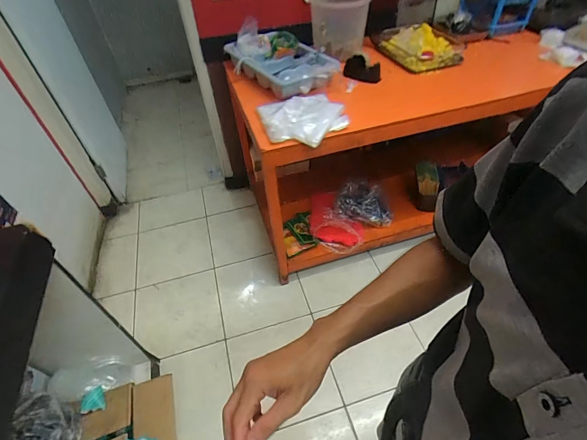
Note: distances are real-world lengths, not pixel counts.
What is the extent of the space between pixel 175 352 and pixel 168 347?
0.036m

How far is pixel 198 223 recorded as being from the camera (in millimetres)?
1875

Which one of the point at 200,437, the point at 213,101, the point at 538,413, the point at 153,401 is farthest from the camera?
the point at 213,101

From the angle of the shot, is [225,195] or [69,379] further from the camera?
[225,195]

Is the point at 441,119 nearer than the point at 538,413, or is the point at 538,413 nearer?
the point at 538,413

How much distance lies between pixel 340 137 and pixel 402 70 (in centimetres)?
53.2

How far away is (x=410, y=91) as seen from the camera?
1.442 m

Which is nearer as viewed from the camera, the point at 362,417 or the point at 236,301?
the point at 362,417

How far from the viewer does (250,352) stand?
54.16 inches

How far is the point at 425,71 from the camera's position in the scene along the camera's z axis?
139.1 cm

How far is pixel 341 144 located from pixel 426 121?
344 millimetres

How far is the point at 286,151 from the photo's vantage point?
106.3 cm

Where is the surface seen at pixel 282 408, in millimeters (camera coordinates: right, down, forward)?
(-11, 192, 335)

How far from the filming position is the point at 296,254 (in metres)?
1.483

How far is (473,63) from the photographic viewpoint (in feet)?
4.946

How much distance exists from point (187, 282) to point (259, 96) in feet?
3.027

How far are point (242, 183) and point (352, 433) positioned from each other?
141.8 centimetres

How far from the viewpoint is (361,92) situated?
1.326 m

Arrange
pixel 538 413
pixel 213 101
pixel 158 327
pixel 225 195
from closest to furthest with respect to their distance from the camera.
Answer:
pixel 538 413
pixel 158 327
pixel 213 101
pixel 225 195

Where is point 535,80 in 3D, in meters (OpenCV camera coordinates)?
(1.212, -0.697, 1.643)

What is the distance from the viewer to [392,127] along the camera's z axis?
3.804 feet

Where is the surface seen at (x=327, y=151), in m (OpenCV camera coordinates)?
(0.114, -0.231, 1.112)

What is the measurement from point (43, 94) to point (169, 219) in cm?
80.6
